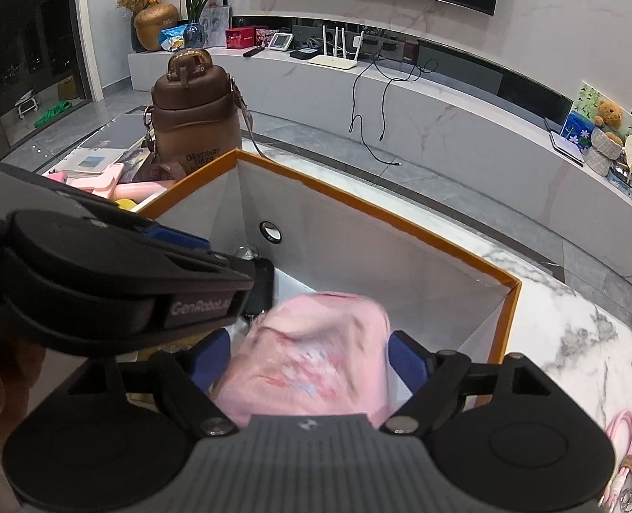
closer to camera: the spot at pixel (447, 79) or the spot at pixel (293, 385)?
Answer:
spot at pixel (293, 385)
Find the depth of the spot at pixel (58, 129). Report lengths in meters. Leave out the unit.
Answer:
1.51
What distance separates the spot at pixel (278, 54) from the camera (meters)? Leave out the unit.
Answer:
1.28
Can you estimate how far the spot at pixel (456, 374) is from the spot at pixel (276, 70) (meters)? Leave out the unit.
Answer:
1.46
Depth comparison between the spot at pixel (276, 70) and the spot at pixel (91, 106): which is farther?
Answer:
spot at pixel (91, 106)
